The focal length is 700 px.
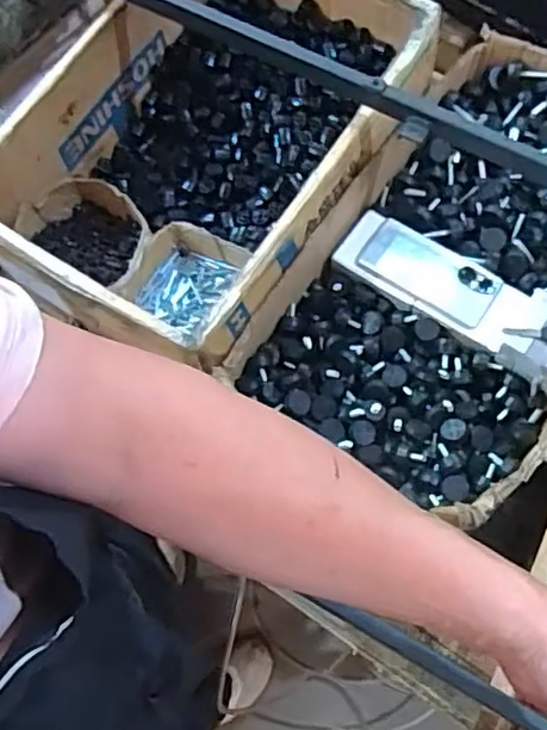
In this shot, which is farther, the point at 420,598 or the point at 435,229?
the point at 435,229

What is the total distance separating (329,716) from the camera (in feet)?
4.34

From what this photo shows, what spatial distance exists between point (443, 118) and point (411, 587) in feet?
1.76

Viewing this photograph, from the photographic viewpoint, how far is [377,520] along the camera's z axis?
0.38 m

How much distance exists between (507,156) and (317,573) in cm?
52.6

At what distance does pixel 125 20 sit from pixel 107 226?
0.818ft

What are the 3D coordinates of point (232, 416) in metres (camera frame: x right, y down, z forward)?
(-0.022, 0.029, 0.383)

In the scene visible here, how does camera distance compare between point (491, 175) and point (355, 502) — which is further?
point (491, 175)

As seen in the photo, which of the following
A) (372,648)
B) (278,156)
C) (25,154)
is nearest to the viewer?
(372,648)

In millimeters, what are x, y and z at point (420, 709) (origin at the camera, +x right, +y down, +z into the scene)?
(285, 667, 1314)

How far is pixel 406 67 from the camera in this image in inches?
33.07

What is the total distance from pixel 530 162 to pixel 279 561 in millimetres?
530

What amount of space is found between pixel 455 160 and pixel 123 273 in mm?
445

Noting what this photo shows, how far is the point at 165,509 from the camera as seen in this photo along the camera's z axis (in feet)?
1.23

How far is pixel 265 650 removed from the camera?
1.37 metres

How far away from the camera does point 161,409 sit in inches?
14.66

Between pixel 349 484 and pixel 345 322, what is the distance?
1.517 ft

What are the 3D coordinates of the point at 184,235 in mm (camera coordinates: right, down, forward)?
(-109, -158, 880)

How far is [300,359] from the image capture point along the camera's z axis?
812 millimetres

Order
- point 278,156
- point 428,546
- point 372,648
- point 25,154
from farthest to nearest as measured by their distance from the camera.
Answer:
point 278,156 → point 25,154 → point 372,648 → point 428,546

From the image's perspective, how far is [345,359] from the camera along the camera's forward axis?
0.81 metres

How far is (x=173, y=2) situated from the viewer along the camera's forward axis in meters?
0.82

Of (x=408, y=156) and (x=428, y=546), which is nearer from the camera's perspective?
(x=428, y=546)
